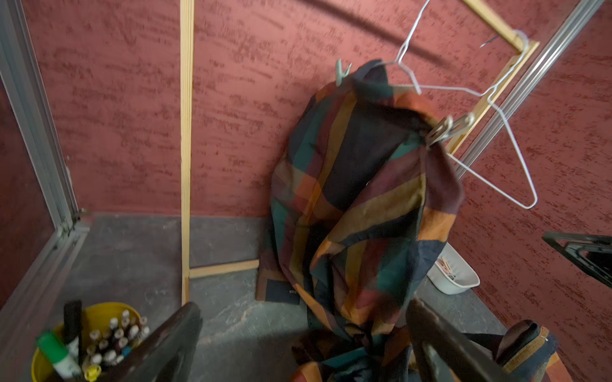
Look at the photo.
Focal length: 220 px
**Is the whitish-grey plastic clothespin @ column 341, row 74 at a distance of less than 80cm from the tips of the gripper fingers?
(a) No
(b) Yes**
b

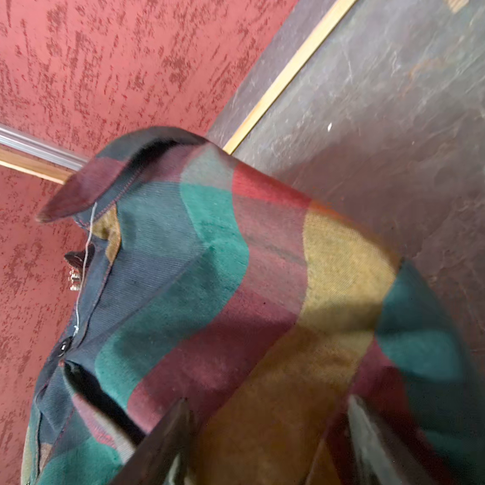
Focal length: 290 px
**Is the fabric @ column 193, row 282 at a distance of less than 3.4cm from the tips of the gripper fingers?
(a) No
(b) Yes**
a

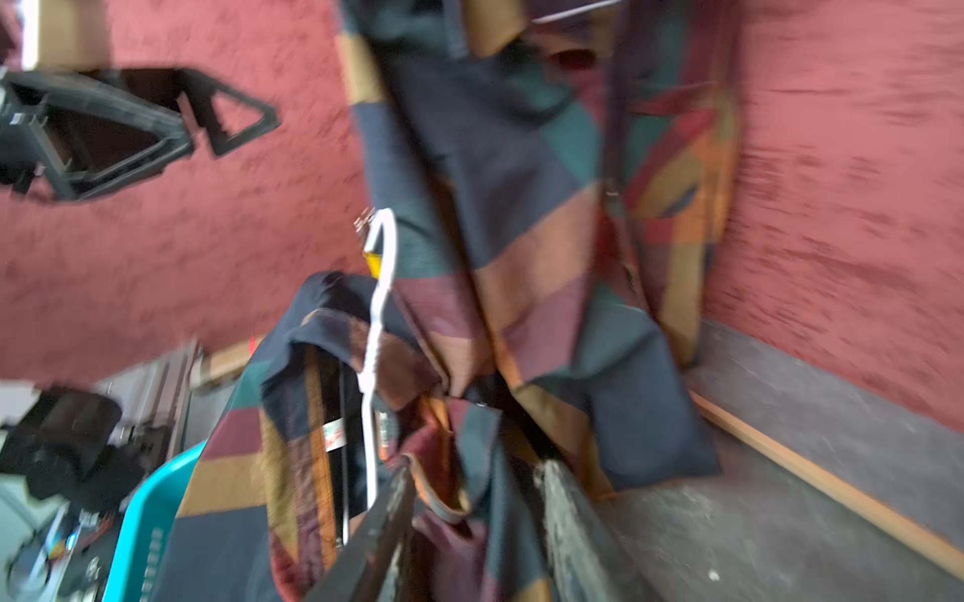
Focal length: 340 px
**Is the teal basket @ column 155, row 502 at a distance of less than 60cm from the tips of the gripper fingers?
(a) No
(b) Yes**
b

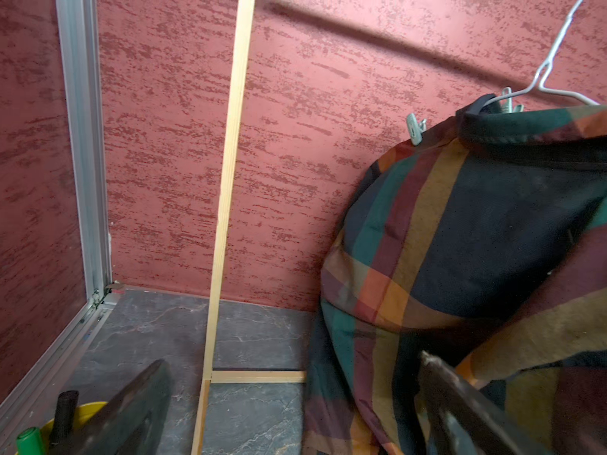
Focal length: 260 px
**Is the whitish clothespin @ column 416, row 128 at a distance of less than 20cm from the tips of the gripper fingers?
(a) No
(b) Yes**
a

